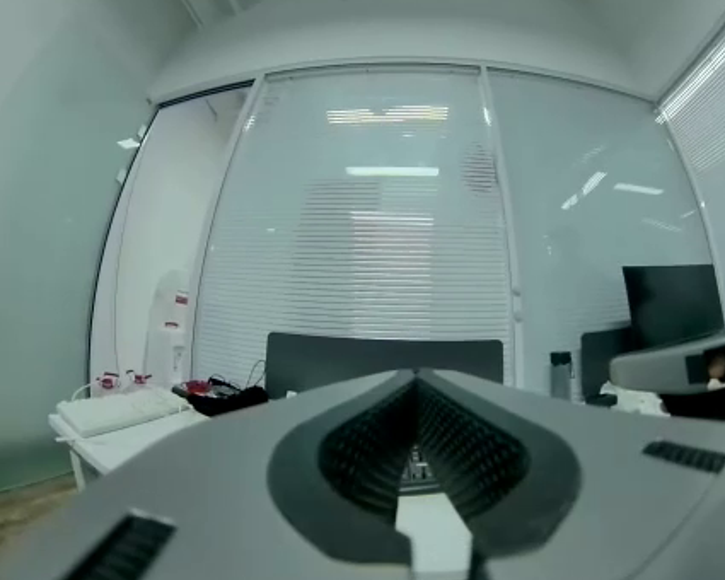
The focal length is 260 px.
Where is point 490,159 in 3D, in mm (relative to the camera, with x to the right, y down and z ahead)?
(525, -542, 891)

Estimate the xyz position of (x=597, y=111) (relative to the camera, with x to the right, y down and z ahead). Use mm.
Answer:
(1205, -907, 784)

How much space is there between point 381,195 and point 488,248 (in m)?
0.46

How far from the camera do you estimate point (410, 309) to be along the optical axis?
2.880 ft

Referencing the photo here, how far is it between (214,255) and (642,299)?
5.308 feet

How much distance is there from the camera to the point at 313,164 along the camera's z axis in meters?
1.03

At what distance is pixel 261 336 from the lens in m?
0.96

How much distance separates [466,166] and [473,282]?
49.0 centimetres

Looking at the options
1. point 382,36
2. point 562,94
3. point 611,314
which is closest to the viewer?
point 611,314

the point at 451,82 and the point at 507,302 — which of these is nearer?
the point at 507,302

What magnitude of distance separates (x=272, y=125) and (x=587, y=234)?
1.53 metres

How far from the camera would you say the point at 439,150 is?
0.94 meters

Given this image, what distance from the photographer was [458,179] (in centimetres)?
90.9

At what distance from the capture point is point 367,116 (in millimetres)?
1029

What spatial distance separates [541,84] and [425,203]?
99.2cm

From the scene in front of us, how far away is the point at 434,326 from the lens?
85.4 cm

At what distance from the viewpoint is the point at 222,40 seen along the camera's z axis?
4.301 feet

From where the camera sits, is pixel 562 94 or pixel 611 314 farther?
pixel 562 94

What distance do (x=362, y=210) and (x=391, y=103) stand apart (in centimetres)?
59.6

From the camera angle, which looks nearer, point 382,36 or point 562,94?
point 562,94

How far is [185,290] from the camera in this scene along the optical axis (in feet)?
3.61

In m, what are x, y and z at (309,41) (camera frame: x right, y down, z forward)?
(-0.394, -1.468, 1.139)

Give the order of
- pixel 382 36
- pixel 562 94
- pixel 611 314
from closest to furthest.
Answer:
pixel 611 314, pixel 562 94, pixel 382 36
